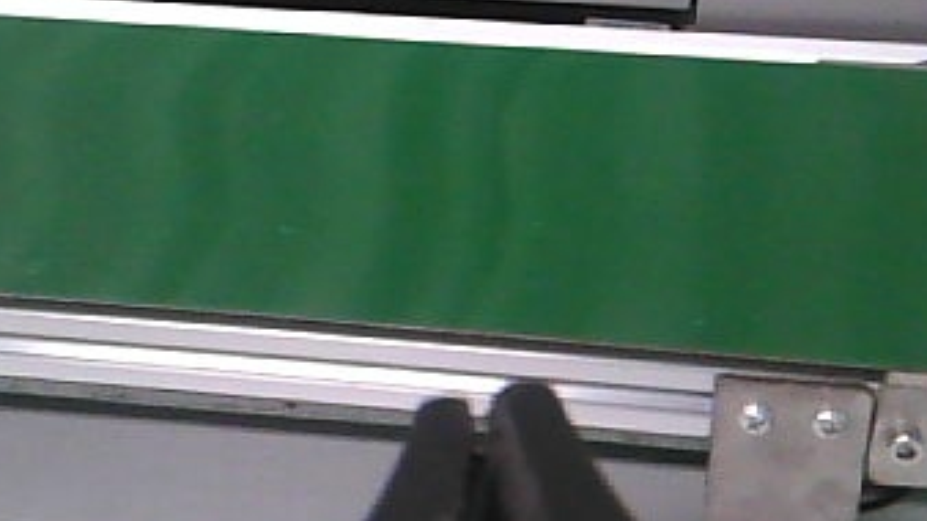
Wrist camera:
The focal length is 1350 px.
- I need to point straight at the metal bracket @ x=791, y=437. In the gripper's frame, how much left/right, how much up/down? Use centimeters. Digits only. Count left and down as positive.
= [-6.6, 9.9]
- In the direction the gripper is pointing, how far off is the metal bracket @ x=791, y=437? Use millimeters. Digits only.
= 158
